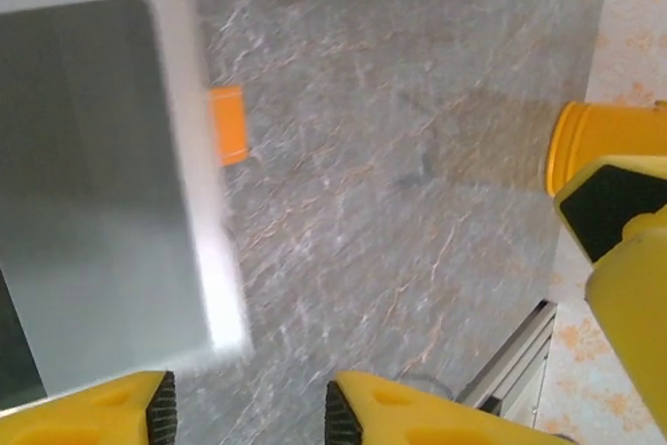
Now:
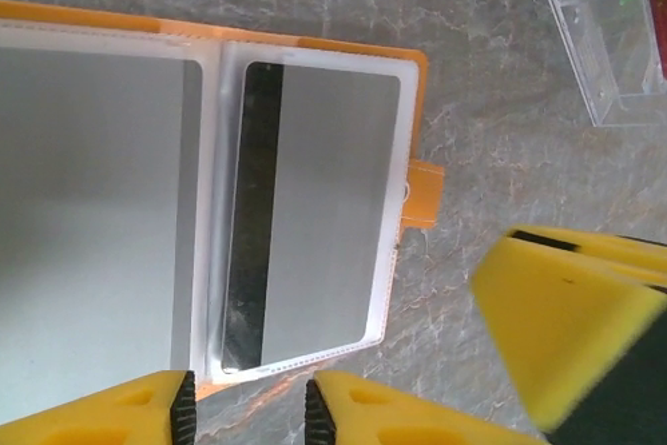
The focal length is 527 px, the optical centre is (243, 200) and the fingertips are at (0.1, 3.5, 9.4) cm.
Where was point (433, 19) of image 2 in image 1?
out of view
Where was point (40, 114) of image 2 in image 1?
out of view
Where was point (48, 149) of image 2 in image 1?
out of view
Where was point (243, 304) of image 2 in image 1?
out of view
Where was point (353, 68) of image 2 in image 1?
[52, 1]
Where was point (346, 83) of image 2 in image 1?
[47, 26]
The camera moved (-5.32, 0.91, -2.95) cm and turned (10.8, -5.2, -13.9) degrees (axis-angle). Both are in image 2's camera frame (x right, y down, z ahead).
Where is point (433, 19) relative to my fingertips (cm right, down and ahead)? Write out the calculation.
In image 1: out of view, so can't triangulate
Depth by eye ≈ 18.4 cm
Right of the camera = (x - centre x) × depth / focal length = (433 - 243) × 18.4 / 527 = 6.6 cm
Down from the camera = (y - centre y) × depth / focal length = (19 - 200) × 18.4 / 527 = -6.3 cm
Offset = (right, down, depth) - fingertips = (6.6, -6.3, 18.4) - (0.1, 3.5, 9.4) = (6.5, -9.8, 9.0) cm
If I closed now, would that point be between the fingertips? no
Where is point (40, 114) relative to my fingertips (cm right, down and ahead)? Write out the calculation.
In image 1: out of view, so can't triangulate
Depth by eye ≈ 10.2 cm
Right of the camera = (x - centre x) × depth / focal length = (40 - 243) × 10.2 / 527 = -3.9 cm
Down from the camera = (y - centre y) × depth / focal length = (114 - 200) × 10.2 / 527 = -1.7 cm
Offset = (right, down, depth) - fingertips = (-3.9, -1.7, 10.2) - (0.1, 3.5, 9.4) = (-4.0, -5.2, 0.8) cm
If I closed now, would that point be between the fingertips? no
